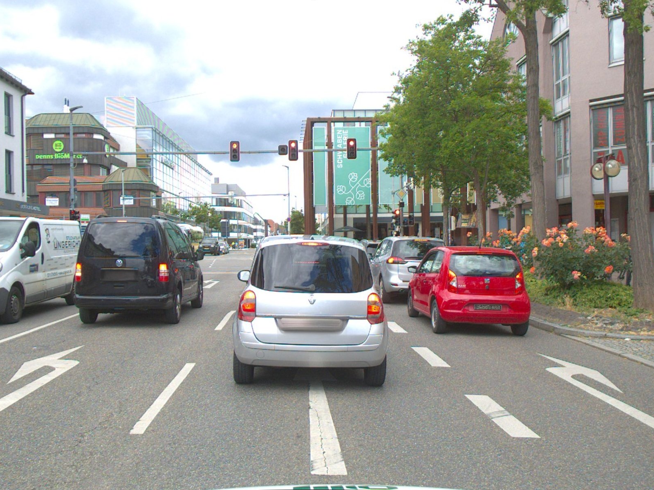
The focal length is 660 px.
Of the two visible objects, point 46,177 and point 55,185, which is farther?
point 46,177

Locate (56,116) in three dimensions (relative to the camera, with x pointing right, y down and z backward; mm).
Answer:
(-32464, -14734, -78283)

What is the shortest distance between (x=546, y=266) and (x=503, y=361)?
272 inches

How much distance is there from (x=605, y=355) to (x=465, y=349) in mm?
1953

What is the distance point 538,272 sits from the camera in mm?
18338

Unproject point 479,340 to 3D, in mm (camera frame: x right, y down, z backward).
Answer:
(2405, 1442, -10475)

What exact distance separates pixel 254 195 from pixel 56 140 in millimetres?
28317

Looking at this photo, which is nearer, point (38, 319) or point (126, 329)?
point (126, 329)

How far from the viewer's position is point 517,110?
23.5 meters

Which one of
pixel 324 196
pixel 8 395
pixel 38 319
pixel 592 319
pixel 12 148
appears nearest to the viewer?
pixel 8 395

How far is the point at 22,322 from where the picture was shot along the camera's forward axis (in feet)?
40.5

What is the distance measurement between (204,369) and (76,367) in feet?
5.70

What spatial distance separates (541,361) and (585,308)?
5188 mm

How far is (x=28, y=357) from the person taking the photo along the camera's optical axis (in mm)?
8459

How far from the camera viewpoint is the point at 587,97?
97.7 ft

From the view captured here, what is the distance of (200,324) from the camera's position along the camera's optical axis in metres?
11.8

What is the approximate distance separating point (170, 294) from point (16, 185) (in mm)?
31936

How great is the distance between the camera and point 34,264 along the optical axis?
42.3 ft

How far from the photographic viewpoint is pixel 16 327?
1157 cm

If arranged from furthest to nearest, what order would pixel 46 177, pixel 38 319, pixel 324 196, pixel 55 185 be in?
pixel 46 177 > pixel 55 185 > pixel 324 196 > pixel 38 319

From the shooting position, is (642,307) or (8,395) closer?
(8,395)

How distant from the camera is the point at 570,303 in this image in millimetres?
13378

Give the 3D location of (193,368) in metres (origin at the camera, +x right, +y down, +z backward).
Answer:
(-1.59, 1.41, -7.85)
